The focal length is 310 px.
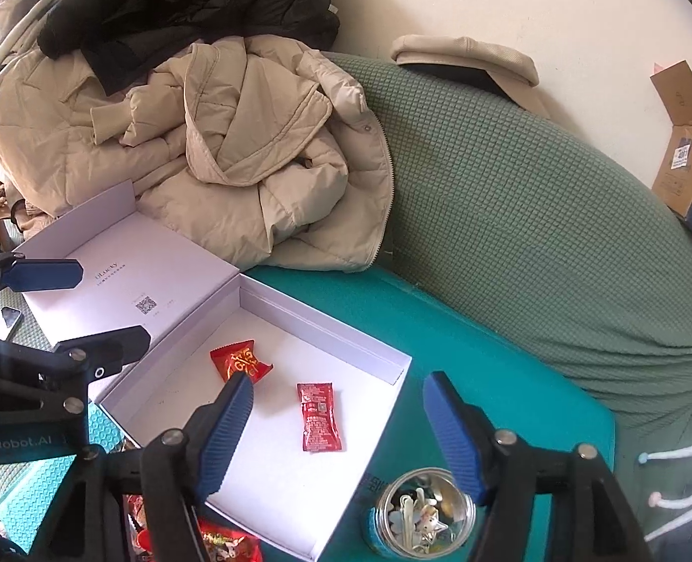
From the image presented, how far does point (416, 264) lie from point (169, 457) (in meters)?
0.465

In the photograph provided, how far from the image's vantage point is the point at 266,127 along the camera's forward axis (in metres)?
0.399

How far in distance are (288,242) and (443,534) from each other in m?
0.411

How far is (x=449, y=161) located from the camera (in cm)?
38.9

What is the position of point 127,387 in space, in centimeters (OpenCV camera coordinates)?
(-19.9, 9.5, 21.4)

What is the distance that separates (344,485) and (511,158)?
0.422 metres

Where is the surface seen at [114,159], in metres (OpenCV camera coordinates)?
(-0.317, -0.174, 0.308)

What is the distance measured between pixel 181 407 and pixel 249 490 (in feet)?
0.356

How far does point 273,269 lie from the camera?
0.440m

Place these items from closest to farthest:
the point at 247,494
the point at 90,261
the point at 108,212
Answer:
the point at 247,494 < the point at 90,261 < the point at 108,212

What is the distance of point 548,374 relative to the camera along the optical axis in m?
0.375

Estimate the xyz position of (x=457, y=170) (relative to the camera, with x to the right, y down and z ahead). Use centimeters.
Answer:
(15.5, -15.5, 38.8)

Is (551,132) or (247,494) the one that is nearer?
(247,494)

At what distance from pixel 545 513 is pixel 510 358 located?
23.2cm

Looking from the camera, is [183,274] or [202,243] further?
[202,243]

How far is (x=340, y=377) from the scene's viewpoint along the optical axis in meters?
0.328

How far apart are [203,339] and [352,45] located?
622 millimetres

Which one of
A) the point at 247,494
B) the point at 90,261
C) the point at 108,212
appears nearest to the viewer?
the point at 247,494

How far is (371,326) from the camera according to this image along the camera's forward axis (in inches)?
15.60

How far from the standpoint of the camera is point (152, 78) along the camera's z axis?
1.124 ft

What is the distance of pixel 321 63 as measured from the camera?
1.243 ft

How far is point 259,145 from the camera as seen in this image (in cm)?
39.9

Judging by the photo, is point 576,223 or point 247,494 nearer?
point 247,494
